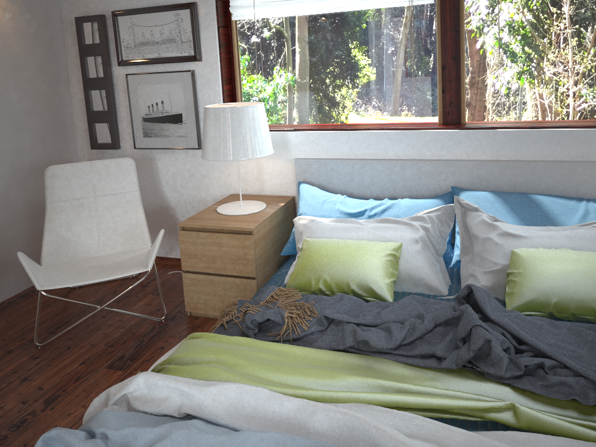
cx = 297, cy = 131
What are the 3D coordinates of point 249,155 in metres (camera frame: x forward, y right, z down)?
(2.65, -0.25, 0.12)

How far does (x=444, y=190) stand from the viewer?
2.75 meters

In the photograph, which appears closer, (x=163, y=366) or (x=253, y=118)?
(x=163, y=366)

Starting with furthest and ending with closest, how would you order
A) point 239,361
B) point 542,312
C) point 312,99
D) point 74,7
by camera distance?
point 74,7 > point 312,99 > point 542,312 > point 239,361

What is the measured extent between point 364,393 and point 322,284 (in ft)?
2.45

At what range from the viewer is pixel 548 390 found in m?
1.36

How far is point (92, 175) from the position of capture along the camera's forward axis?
301cm

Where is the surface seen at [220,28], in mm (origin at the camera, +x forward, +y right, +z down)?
(3130, -479, -636)

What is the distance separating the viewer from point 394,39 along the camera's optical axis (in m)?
2.90

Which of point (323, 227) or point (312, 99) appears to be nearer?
point (323, 227)

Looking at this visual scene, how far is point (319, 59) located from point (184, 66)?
0.87 m

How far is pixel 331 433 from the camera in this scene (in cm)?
132

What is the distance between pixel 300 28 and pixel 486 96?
1149 millimetres

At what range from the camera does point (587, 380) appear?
135cm

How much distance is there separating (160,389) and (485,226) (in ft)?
4.81

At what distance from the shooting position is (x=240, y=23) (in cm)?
320

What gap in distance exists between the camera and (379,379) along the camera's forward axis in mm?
1463

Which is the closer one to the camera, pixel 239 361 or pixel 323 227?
pixel 239 361

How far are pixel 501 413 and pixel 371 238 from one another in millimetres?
1046

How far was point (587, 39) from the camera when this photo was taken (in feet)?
8.45

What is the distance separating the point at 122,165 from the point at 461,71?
2050 mm

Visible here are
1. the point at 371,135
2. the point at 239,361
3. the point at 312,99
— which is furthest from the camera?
the point at 312,99

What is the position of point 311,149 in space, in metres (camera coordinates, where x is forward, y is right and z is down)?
(3.01, 0.08, 0.11)
